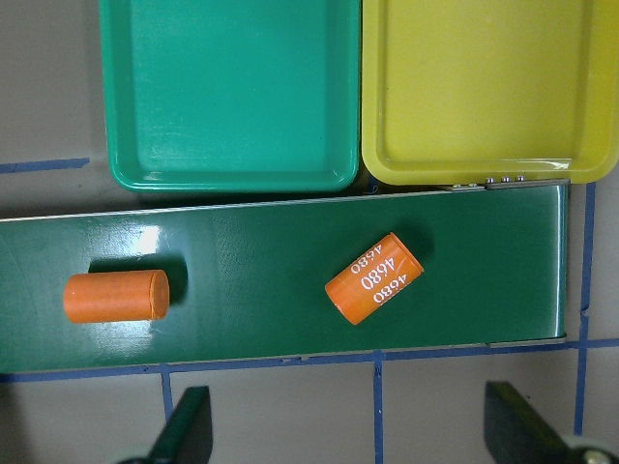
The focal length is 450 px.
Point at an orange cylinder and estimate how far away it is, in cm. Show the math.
Position in the image: (377, 275)
Opposite edges: (337, 308), (408, 250)
Apparent size = sqrt((408 - 337)^2 + (308 - 250)^2) = 92 px
Physical size ≈ 8.2 cm
Distance from the camera = focal length * physical size / apparent size = 450 * 8.2 / 92 = 40.1 cm
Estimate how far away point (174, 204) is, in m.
0.482
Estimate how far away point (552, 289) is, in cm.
42.9
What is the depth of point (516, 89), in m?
0.466
